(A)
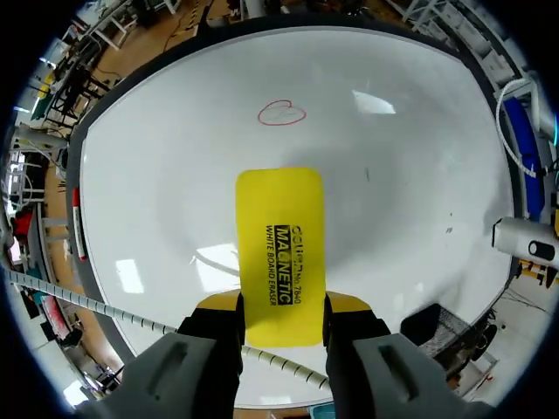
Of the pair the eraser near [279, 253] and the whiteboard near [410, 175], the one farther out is the whiteboard.
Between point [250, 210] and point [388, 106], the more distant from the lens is point [388, 106].
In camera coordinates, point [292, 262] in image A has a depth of 89mm.
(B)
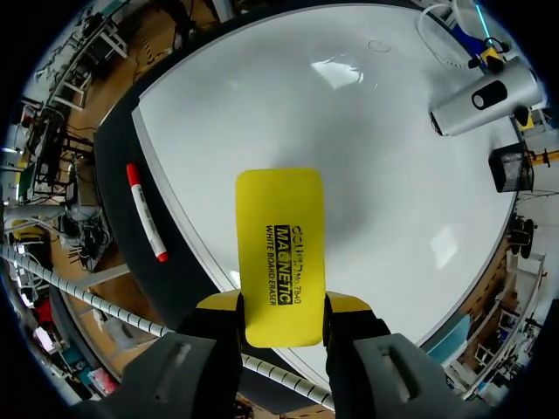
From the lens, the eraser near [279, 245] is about 89mm away.
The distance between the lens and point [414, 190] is 175mm.
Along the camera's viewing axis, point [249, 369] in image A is 179mm out.
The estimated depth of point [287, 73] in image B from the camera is 178mm.
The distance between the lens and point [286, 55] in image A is 164mm.
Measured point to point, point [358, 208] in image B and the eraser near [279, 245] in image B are 119mm apart.
